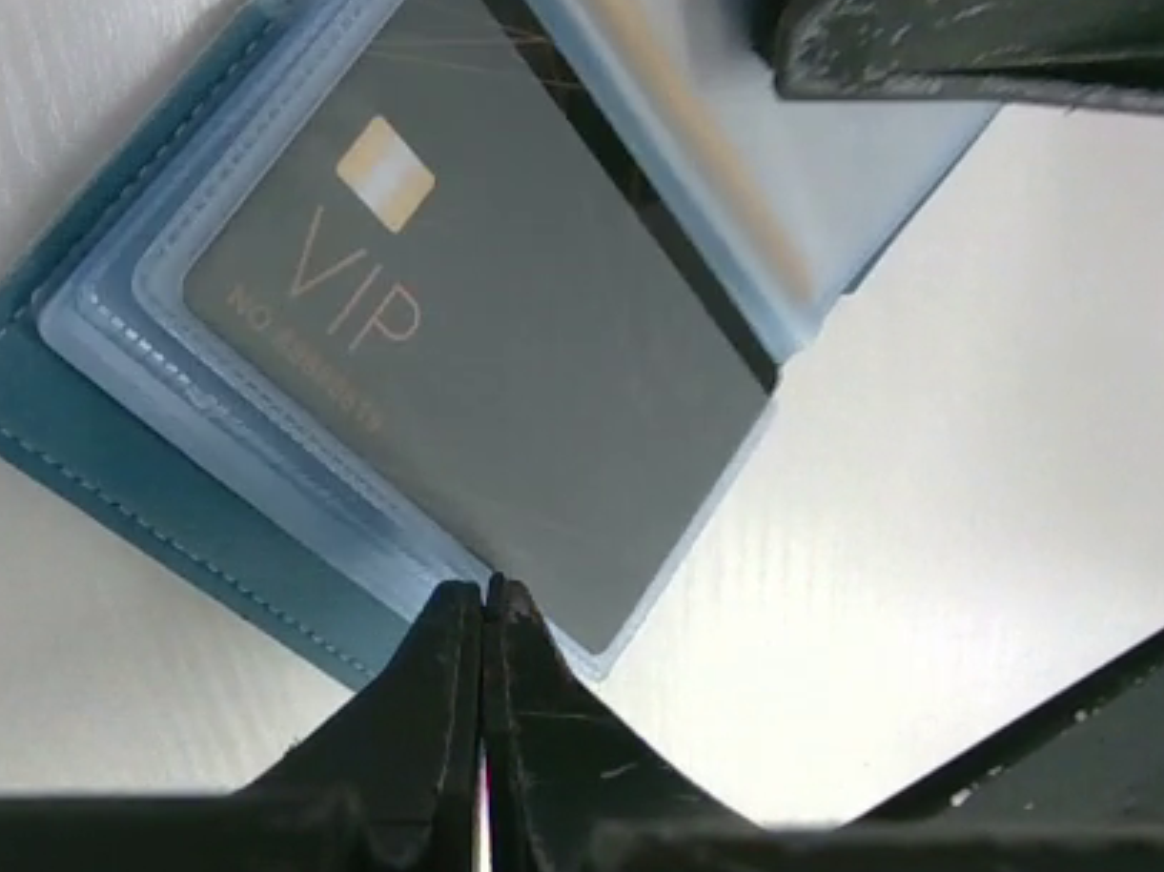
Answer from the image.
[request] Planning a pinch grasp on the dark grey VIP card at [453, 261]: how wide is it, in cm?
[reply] That'd be about 5.4 cm.
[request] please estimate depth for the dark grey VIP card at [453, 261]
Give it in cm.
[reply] I'd estimate 14.4 cm.
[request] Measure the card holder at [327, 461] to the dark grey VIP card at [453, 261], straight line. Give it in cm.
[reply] Looks like 3.0 cm.
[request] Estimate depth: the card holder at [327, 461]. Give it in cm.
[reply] 14.5 cm or so.
